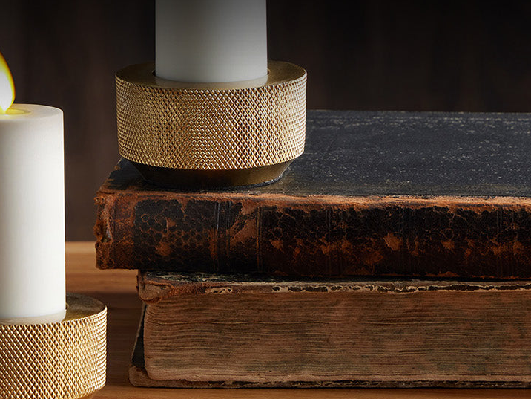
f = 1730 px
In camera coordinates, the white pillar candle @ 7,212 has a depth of 72.9 centimetres.
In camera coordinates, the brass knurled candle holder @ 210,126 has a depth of 78.6 centimetres.
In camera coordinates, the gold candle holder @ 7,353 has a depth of 72.1 centimetres.
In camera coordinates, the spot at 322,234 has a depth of 78.2 centimetres.
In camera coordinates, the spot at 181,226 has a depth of 79.0 centimetres.
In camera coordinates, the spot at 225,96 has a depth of 78.6 centimetres.
